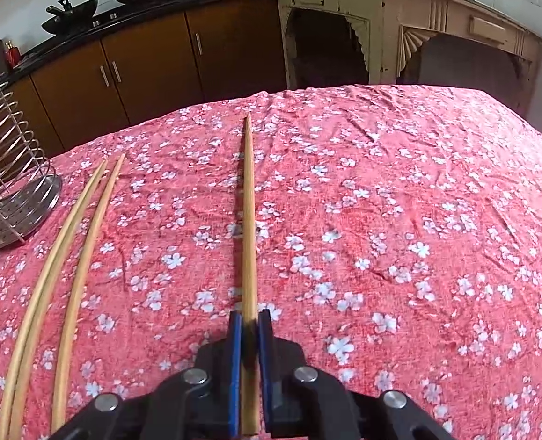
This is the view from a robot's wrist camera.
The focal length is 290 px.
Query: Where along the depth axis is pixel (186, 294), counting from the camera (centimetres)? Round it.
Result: 14 centimetres
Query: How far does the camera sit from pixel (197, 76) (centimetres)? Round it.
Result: 117 centimetres
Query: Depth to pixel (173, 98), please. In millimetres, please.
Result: 1205 millimetres
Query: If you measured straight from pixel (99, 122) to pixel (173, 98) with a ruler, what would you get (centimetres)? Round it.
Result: 37 centimetres
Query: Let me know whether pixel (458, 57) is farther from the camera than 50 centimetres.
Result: yes
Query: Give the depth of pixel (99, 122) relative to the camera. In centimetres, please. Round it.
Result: 114 centimetres
